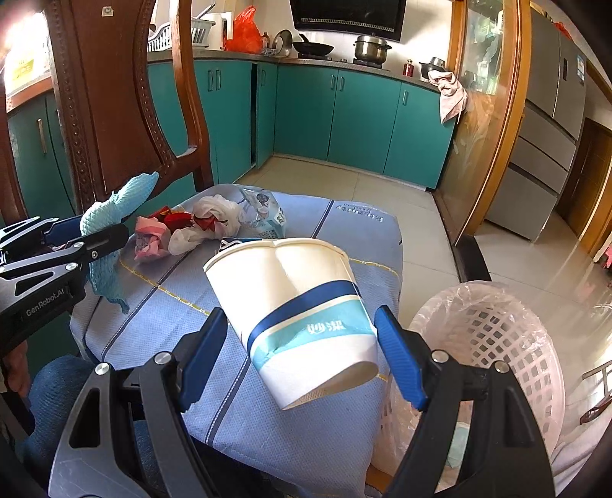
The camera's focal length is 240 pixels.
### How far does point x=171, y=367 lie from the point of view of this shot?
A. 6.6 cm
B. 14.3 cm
A

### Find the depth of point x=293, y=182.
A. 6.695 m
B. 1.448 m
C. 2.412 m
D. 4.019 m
B

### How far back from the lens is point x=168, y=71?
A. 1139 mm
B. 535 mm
B

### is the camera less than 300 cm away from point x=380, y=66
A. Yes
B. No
A

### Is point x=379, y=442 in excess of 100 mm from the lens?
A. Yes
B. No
A

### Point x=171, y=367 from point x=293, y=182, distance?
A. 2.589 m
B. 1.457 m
B

